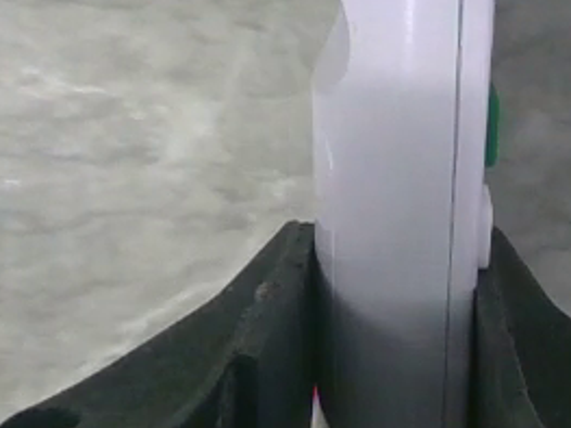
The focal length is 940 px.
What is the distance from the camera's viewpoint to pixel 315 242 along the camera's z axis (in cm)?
12.5

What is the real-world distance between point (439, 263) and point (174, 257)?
0.095 meters

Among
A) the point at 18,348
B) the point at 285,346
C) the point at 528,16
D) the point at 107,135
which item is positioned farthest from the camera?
the point at 18,348

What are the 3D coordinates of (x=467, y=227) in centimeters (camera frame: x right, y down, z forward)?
(2.1, 0.2, 10.9)

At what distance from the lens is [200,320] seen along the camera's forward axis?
10.4 centimetres

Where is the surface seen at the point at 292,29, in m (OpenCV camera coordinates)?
(0.001, -0.034, 0.175)

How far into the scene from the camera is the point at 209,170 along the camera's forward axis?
0.620ft

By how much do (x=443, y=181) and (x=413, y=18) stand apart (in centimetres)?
1.9

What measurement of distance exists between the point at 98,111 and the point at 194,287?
41 millimetres

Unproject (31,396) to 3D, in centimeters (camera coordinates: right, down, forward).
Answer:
(-5.3, 3.8, 21.6)

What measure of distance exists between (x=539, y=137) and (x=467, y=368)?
0.245 feet

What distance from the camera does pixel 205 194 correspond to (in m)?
0.191

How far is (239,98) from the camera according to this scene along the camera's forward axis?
182 mm

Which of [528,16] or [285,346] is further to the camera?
[528,16]

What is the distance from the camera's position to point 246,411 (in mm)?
87

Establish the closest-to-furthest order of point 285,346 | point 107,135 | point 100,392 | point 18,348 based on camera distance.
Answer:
point 100,392
point 285,346
point 107,135
point 18,348

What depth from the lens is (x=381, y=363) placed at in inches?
4.70

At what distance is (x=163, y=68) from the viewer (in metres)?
0.181

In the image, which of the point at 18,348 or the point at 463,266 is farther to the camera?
the point at 18,348

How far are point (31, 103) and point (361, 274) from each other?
0.315 ft

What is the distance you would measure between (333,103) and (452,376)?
0.037 meters

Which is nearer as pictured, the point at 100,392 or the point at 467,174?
the point at 100,392

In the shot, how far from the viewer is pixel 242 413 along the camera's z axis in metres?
0.086
